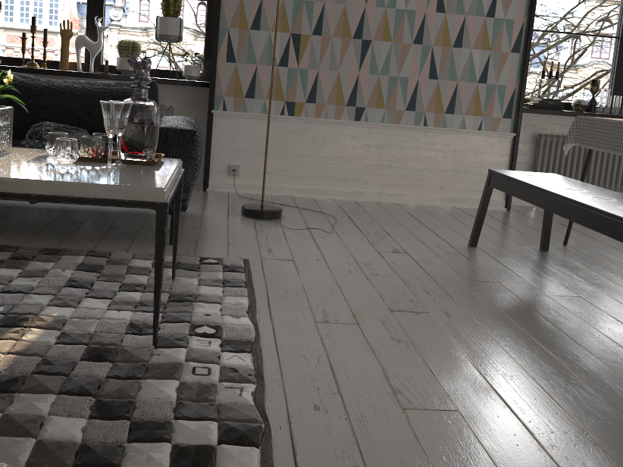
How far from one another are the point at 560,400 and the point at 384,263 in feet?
4.65

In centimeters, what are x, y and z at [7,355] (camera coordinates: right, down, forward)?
(-86, 34, 189)

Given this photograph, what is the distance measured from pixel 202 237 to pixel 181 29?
6.14 feet

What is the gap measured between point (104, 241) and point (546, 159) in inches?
143

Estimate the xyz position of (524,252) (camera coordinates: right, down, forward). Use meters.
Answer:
(1.20, 0.10, 3.87)

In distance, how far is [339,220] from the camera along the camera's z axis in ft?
14.1

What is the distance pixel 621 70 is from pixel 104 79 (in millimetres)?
4041

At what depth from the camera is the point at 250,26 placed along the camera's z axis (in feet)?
15.4

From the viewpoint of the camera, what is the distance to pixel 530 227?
461 cm

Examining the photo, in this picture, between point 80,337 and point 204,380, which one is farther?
point 80,337

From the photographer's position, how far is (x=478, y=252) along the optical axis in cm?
377

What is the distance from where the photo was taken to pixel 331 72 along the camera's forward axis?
484 cm

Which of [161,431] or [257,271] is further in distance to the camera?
[257,271]

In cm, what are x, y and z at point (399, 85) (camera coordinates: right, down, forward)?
(65, -110, 492)

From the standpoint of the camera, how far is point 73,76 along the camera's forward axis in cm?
462

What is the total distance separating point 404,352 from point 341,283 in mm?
743

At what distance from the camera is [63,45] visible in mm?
4627

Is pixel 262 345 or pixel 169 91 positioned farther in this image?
pixel 169 91

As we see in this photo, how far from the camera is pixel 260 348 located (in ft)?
7.04

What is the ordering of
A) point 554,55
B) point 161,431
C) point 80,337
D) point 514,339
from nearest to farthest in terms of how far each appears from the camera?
1. point 161,431
2. point 80,337
3. point 514,339
4. point 554,55

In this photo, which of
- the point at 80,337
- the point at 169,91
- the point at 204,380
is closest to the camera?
the point at 204,380

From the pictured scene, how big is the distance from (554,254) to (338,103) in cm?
188

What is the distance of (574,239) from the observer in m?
4.34
